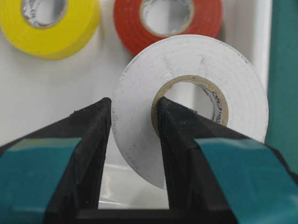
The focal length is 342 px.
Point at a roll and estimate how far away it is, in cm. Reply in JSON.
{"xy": [186, 59], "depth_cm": 15.4}
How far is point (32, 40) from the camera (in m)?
0.25
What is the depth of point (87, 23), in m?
0.24
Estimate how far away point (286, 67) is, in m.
0.24
